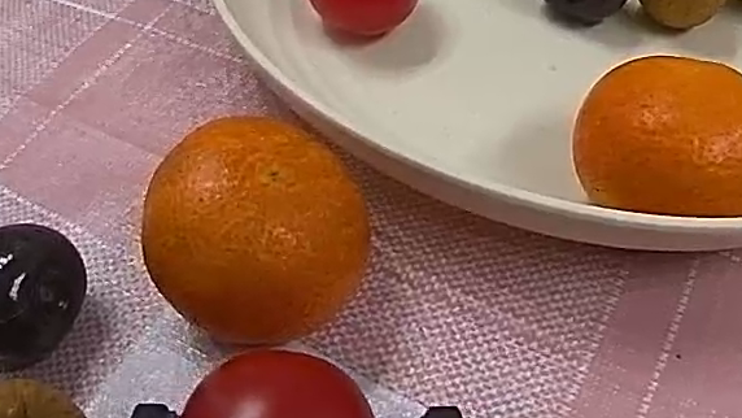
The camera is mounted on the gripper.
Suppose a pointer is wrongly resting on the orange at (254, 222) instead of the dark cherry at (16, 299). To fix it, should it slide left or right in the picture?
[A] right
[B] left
[B]
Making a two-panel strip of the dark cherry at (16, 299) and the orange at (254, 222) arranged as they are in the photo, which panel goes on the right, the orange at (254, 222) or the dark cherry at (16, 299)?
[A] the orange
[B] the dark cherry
[A]
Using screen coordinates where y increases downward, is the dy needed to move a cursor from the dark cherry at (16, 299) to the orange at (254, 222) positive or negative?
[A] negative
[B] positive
[A]
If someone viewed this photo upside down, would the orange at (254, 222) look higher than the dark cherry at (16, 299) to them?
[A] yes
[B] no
[B]
